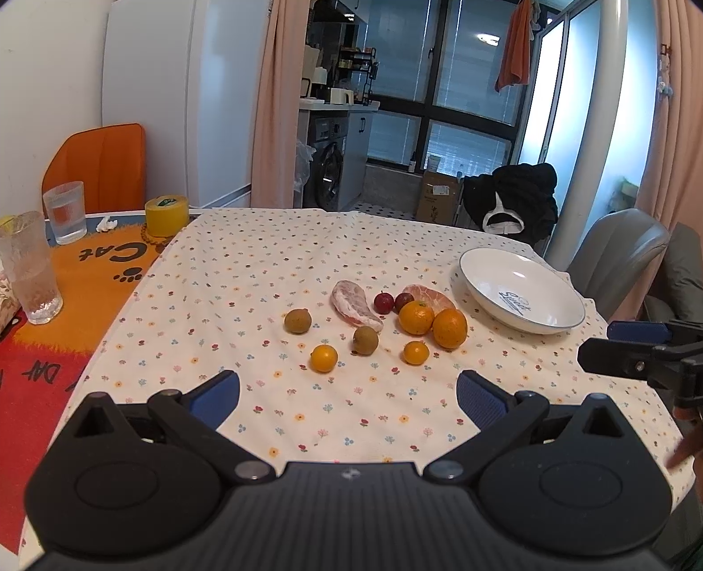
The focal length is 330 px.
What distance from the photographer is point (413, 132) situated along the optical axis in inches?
105.68

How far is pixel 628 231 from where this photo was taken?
3.031 ft

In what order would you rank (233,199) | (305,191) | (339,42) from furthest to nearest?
(339,42) → (305,191) → (233,199)

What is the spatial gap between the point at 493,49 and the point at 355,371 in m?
2.964

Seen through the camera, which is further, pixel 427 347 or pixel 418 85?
pixel 418 85

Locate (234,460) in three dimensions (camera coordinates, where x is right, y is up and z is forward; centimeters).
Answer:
(-2.5, -3.7, 6.0)

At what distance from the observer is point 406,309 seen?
14.04 inches

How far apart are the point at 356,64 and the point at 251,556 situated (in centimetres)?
305.5

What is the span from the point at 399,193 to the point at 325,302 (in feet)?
8.650

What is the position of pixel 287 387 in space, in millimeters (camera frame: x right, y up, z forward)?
(-56, -88, 276)

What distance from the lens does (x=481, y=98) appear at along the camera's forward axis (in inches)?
91.72

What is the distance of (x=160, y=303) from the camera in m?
0.339

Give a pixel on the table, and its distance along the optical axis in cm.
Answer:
(353, 424), 25.2 cm

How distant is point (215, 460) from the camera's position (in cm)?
5.9

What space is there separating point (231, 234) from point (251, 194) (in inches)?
32.82

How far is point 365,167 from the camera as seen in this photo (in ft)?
9.243

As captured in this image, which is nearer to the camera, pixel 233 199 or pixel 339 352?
pixel 339 352

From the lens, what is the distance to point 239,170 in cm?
113.7
